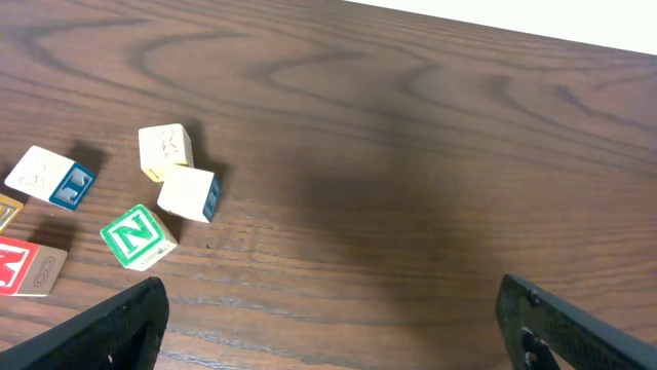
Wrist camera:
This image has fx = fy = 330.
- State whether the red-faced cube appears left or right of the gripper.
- Left.
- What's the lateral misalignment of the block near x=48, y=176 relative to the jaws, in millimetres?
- 181 millimetres left.
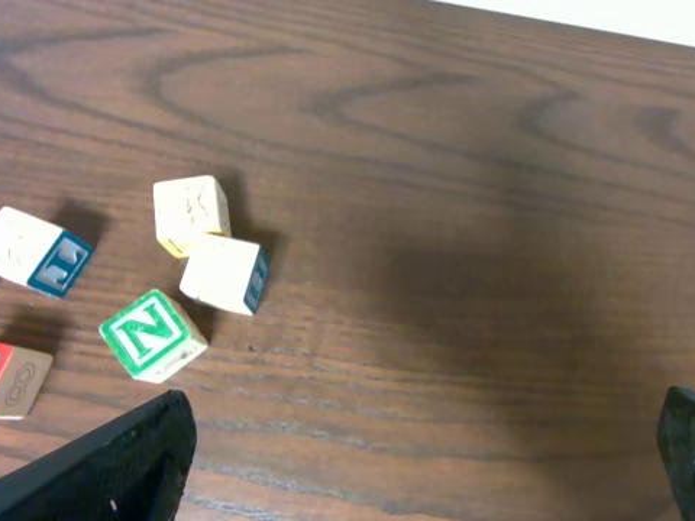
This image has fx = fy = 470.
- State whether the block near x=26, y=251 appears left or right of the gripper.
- Left.
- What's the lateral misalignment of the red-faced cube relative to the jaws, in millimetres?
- 177 millimetres left.
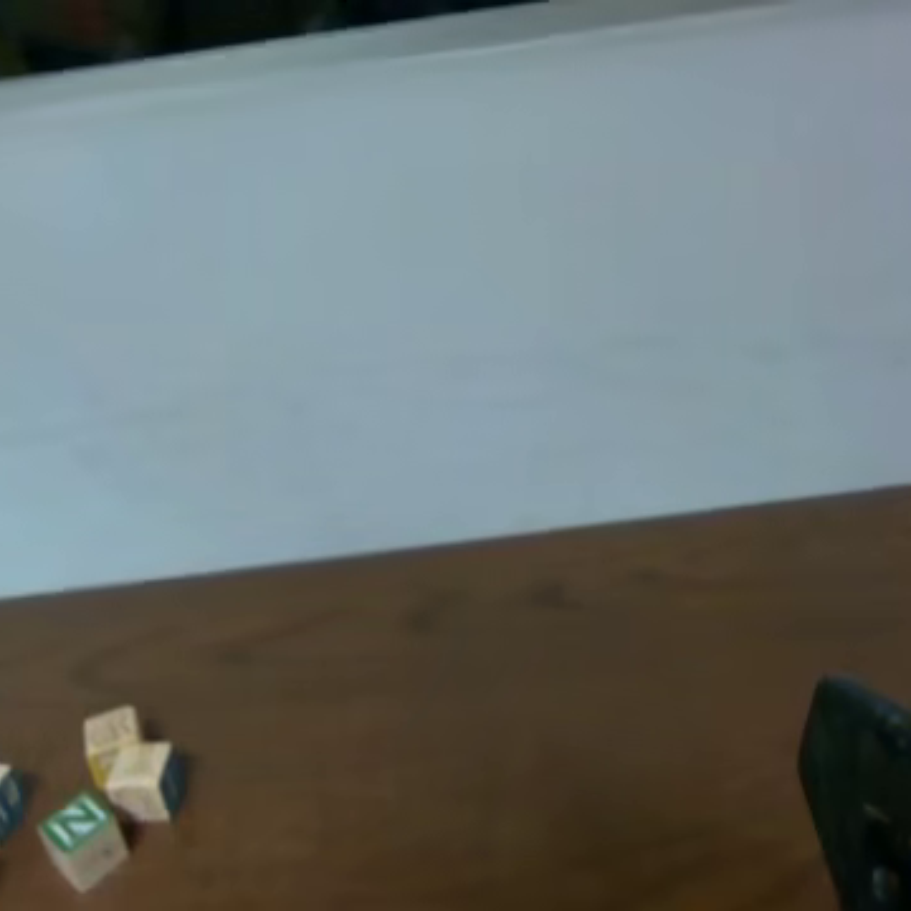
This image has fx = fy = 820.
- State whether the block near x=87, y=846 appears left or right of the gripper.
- Left.
